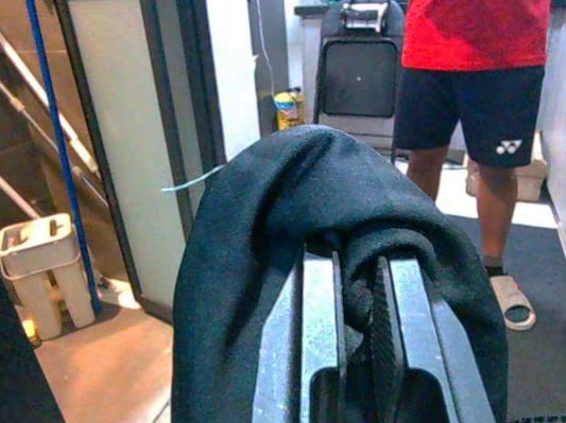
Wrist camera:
- depth at the dark garment at (465, 101): 43 inches.
- object length the dark garment at (465, 101): 14 inches.
